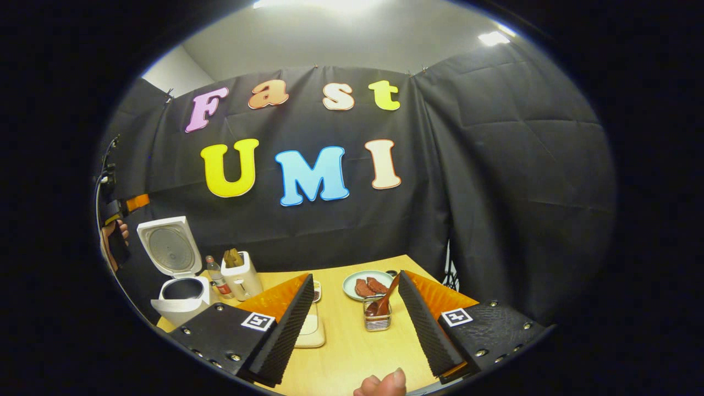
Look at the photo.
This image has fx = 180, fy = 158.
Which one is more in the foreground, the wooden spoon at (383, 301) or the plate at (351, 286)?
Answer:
wooden spoon
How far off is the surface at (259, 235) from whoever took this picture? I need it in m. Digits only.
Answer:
0.778
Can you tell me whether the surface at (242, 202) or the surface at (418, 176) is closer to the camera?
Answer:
surface at (242, 202)
